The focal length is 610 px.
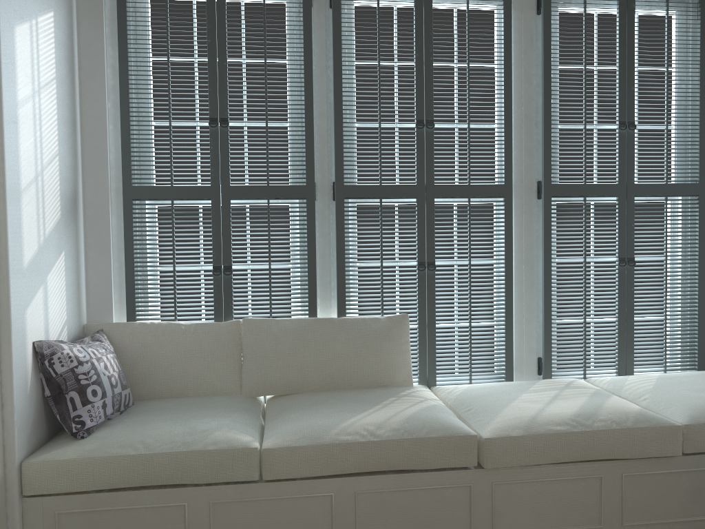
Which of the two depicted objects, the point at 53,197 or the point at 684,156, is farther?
the point at 684,156

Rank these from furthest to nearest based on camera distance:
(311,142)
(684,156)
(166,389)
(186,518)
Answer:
(684,156) > (311,142) > (166,389) > (186,518)

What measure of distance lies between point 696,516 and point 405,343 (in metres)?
1.32

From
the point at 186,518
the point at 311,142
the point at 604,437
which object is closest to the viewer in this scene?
the point at 186,518

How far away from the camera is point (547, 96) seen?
296cm

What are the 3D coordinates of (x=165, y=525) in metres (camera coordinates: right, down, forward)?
(-0.64, 0.89, 2.08)

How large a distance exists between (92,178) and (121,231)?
265 mm

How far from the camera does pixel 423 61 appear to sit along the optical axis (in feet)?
9.44

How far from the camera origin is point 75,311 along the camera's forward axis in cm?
259

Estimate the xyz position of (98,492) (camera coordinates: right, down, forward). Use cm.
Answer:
(-86, 77, 205)

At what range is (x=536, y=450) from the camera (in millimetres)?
2199

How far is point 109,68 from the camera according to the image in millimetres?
2761

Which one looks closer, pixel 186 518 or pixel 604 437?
pixel 186 518

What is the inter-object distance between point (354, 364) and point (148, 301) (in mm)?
977

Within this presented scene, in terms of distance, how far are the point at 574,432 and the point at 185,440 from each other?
4.57 feet

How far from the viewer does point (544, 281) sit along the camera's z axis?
118 inches

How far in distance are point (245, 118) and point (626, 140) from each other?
73.3 inches

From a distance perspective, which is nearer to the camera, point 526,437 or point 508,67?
point 526,437

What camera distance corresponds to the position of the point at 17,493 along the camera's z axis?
199 cm

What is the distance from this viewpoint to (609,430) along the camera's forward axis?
224 centimetres

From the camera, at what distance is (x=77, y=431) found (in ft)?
7.02

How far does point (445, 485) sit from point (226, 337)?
3.75 feet

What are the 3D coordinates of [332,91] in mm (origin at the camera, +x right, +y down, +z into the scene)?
(-96, -817, 2891)
